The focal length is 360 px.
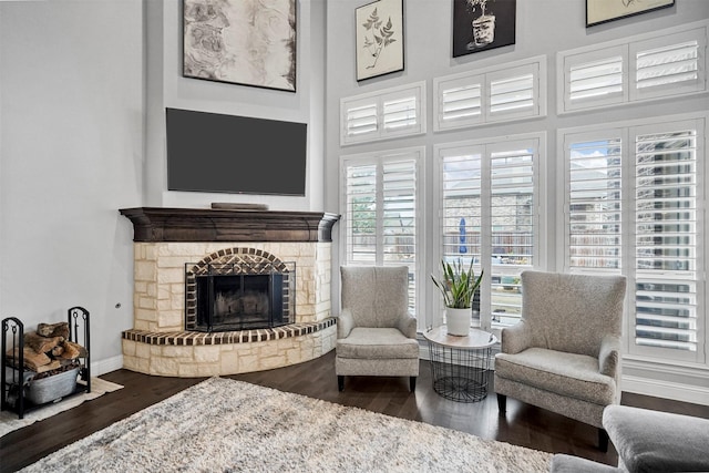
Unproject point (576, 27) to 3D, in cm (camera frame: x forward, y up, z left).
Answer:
(328, 190, -201)

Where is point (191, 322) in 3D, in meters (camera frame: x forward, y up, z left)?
(3.69, -0.88, 1.67)

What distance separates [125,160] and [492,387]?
417 centimetres

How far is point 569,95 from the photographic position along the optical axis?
3.30 meters

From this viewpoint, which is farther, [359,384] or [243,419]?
[359,384]

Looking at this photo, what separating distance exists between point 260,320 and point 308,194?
1.53m

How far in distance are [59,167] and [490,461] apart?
159 inches

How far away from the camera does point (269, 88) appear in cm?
411

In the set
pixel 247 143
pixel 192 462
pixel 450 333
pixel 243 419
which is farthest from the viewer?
pixel 247 143

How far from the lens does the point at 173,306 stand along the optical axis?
11.9ft

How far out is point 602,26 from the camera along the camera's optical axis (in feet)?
10.5

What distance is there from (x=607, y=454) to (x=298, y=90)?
4.27m

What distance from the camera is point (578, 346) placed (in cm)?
289

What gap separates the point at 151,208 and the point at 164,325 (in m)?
1.16

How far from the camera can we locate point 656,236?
2.98 meters

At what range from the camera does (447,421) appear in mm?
2627

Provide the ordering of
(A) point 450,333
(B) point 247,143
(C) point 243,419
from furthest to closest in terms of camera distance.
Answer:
1. (B) point 247,143
2. (A) point 450,333
3. (C) point 243,419

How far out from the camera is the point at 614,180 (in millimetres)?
3119

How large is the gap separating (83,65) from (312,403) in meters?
3.66

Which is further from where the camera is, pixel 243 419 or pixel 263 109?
pixel 263 109

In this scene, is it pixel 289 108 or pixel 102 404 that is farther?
pixel 289 108

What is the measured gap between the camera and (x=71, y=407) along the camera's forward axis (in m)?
2.83

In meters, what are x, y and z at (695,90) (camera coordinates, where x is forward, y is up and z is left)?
(2.87, 1.16, -2.70)
